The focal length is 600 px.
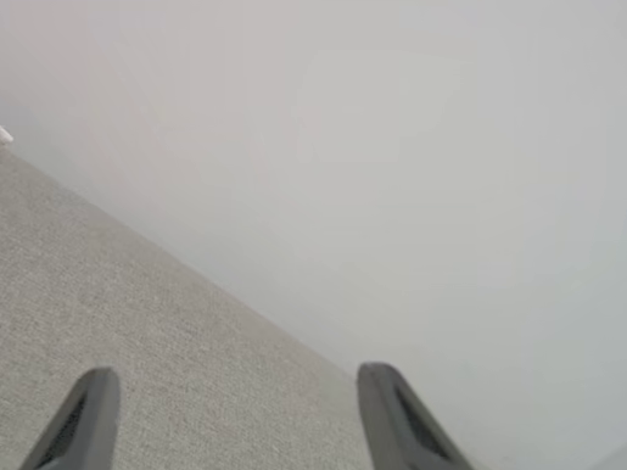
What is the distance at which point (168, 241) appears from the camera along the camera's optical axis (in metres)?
0.609

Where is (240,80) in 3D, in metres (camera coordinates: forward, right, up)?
(0.555, -0.067, 0.138)

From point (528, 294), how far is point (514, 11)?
0.974 feet

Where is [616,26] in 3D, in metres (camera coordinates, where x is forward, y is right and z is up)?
(0.582, 0.268, 0.185)

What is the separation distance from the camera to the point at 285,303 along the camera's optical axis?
658 millimetres

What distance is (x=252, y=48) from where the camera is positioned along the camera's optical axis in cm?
54.5

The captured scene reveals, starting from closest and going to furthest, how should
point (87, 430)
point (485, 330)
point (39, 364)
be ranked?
1. point (87, 430)
2. point (39, 364)
3. point (485, 330)

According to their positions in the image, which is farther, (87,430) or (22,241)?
(22,241)

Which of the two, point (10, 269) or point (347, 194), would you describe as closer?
point (10, 269)

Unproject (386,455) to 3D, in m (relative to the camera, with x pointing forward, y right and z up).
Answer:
(0.087, 0.011, -0.033)

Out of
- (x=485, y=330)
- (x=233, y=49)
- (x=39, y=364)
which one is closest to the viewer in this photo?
(x=39, y=364)

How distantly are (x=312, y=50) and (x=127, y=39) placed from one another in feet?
0.536

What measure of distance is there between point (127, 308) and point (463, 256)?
16.36 inches

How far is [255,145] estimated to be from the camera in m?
0.582

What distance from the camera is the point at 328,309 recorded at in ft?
2.194

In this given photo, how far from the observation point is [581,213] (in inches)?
25.81

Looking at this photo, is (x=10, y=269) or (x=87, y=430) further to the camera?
(x=10, y=269)

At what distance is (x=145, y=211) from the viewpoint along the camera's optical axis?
0.594 m

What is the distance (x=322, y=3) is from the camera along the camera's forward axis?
1.764ft

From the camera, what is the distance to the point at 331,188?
24.01 inches

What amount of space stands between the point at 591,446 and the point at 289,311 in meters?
0.459

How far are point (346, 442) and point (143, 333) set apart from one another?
15.2 centimetres

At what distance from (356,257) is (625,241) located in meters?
0.287
